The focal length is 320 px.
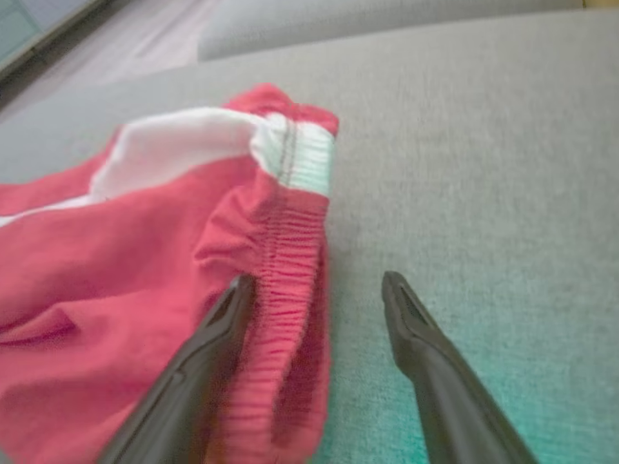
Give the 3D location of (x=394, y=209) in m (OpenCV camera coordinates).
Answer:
(0.038, -0.010, 0.144)

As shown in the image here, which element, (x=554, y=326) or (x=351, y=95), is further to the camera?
(x=351, y=95)

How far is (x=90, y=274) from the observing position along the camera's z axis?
11.9cm

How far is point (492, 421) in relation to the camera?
0.06m

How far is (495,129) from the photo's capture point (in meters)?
0.16

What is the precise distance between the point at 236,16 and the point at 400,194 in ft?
1.62

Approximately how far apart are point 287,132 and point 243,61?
0.25m

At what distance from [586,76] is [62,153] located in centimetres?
38.0

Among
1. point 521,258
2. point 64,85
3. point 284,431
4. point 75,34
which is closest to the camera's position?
point 284,431

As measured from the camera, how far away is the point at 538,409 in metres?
0.09

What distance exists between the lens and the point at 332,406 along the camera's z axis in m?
0.10

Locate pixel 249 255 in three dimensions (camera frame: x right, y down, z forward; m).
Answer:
(-0.019, 0.008, 0.102)

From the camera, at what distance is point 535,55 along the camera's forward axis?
0.20 meters

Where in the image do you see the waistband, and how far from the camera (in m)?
(285, 258), 0.100 m

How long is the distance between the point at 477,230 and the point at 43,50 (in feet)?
9.57

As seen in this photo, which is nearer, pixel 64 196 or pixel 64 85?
pixel 64 196

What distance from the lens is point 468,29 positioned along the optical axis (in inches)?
9.46

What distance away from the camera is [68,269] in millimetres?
119
